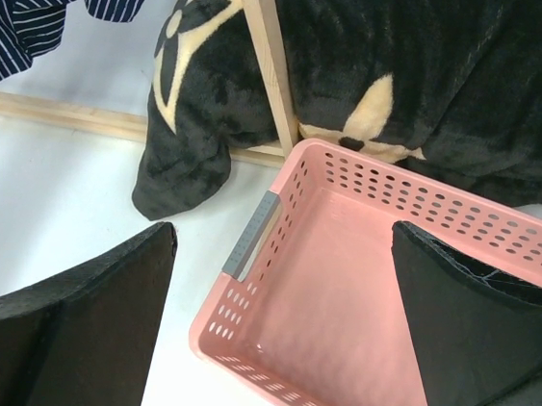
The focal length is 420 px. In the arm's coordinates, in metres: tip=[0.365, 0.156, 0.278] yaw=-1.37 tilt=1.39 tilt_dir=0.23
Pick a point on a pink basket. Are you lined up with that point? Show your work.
Pink basket: pixel (300, 325)
Going straight down, the gripper lands at: (324, 338)
Offset right in the picture ~ -0.022 m
Offset up in the picture ~ 0.012 m
Picture right, in the arm's axes = (cos(yaw), sin(yaw)) = (cos(-1.37), sin(-1.37)) = (0.199, -0.980)
Picture up, in the arm's axes = (-sin(yaw), cos(yaw)) = (0.980, 0.199)
Move = offset right * picture right + offset up * picture up = -0.022 * (0.199, -0.980) + 0.012 * (0.980, 0.199) = (0.007, 0.024) m
Target = tip + move = (0.365, 0.156) + (0.007, 0.024) = (0.372, 0.180) m
Length of the move = sqrt(0.007**2 + 0.024**2) = 0.025 m
Lined up (within 0.02 m)? 0.025 >= 0.02, so no
